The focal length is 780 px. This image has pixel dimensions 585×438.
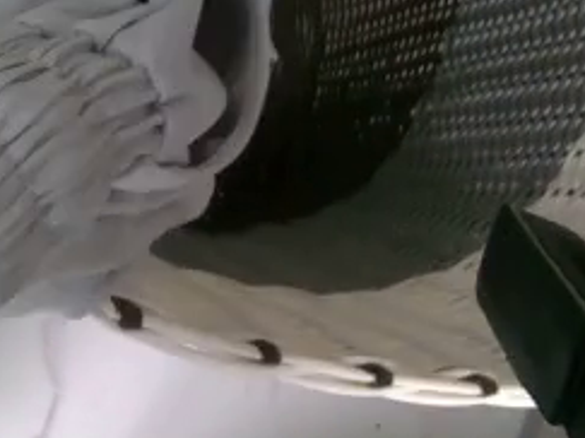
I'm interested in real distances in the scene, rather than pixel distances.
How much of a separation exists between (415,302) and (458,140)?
222 millimetres

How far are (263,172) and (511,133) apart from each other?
21.8 centimetres

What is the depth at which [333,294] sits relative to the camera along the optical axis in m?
0.37

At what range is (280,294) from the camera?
1.084 feet

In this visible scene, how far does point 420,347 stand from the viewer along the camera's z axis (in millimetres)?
293

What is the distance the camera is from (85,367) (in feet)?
2.21

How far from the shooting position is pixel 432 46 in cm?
65.1

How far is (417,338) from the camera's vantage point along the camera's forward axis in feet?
1.02

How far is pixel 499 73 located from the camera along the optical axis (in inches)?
23.07

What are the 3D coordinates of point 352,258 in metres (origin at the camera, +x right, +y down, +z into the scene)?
(0.032, 0.023, 0.463)

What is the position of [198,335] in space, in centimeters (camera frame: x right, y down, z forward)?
(-2.7, 3.3, 22.2)

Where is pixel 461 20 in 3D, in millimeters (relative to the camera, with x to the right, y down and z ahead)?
(125, -153, 643)

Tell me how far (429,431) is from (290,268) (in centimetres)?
57.2

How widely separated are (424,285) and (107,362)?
37.2cm

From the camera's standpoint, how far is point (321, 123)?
0.68 m

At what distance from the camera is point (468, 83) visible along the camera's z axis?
604 mm

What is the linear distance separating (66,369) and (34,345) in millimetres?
38
